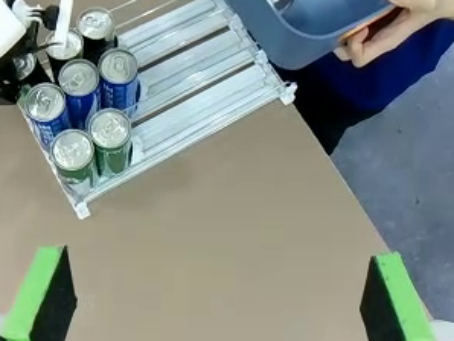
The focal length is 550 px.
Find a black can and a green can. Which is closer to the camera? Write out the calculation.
Black can: pixel (96, 25), depth ≈ 72.8 cm
Green can: pixel (110, 128), depth ≈ 65.7 cm
Compare the depths: 65.7 < 72.8
Closer to the camera: green can
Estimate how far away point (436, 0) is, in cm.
58.1
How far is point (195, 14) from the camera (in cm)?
89.9
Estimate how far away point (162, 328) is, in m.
0.70
